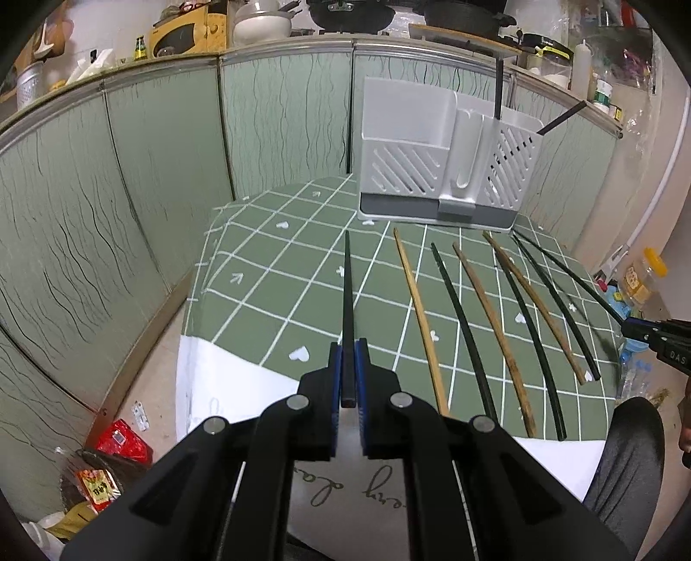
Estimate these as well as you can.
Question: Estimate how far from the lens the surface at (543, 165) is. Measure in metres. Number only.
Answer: 0.578

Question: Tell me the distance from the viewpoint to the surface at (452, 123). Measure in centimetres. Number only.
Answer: 24.8

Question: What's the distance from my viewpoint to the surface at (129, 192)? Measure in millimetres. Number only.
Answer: 466

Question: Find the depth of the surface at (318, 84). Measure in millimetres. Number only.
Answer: 605

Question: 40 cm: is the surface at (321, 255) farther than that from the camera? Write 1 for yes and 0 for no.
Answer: 0

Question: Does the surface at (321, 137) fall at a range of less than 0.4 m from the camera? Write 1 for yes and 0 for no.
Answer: 0

